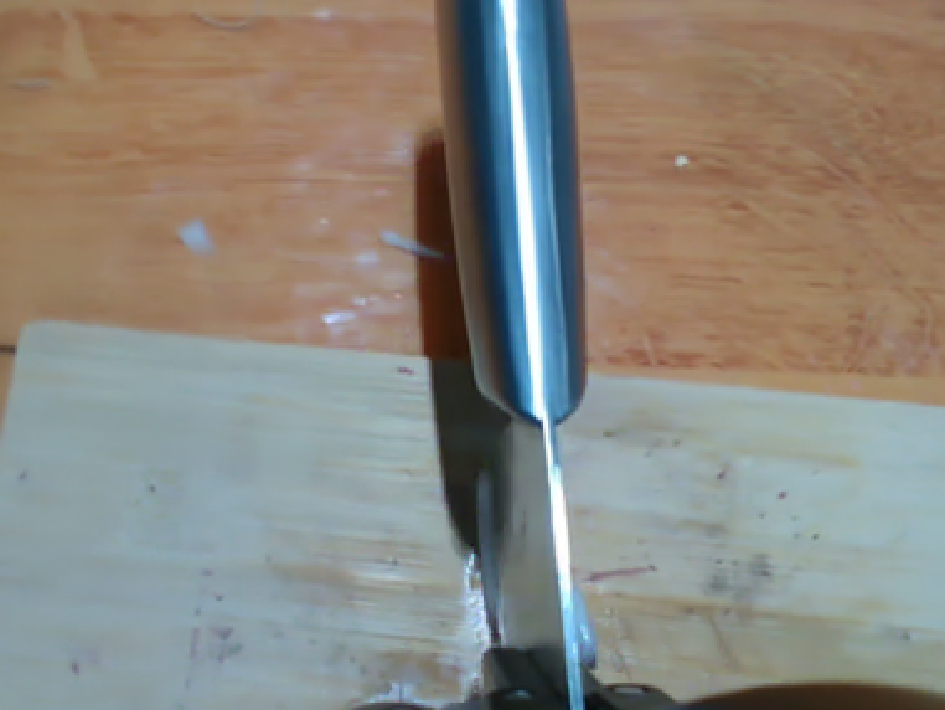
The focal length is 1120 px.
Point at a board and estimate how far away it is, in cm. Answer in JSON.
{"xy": [221, 584], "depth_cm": 26.7}
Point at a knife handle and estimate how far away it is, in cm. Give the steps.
Pixel: (527, 269)
Endpoints: (453, 199), (576, 190)
Span in pixels = sqrt((576 - 453)**2 + (199 - 190)**2) = 123 px
Physical span ~ 2.0 cm
Distance = focal length * physical span / span in pixels = 1120 * 2.0 / 123 = 18.2 cm
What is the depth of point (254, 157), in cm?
31.5
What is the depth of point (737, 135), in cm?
31.1
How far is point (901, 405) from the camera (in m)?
0.272
